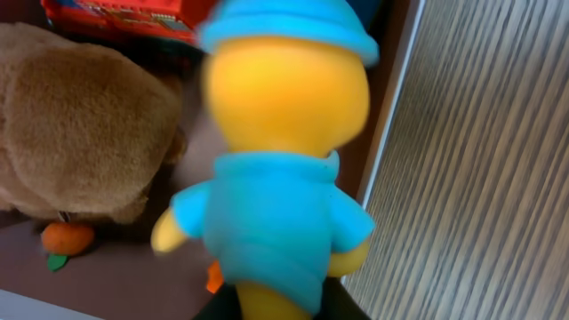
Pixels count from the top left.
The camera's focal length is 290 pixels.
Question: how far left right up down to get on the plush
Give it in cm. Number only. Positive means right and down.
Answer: [-8.1, -2.8]

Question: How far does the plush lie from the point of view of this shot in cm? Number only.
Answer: 12.2

